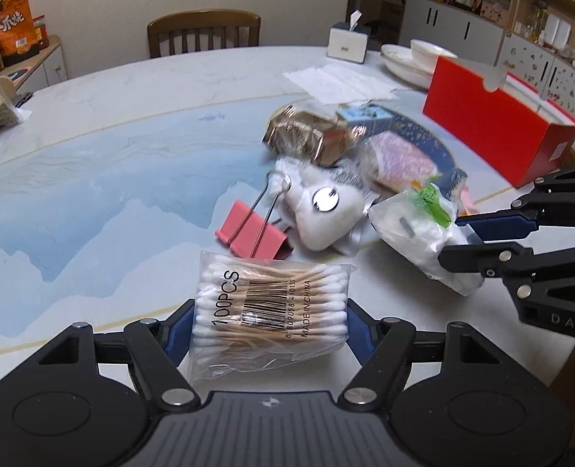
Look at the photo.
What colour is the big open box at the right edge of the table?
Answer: The box is red on the outside.
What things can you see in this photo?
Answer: There is a table with a pile of wrapped packets, a binder clip, a small blue box, a larger box and a white sheet, with black gripper parts in front and chairs behind.
The small blue box at x=364, y=118 further away than the pink binder clip at x=252, y=237? (yes/no)
Answer: yes
Work out how far the white pouch at x=321, y=212 is from the camera's viewpoint. Roughly is fine.
Answer: 8 inches
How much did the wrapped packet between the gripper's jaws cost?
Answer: Can't tell from the photo.
How much distance separates the camera from the spot at x=107, y=187? Roughly is fine.
Answer: 11 inches
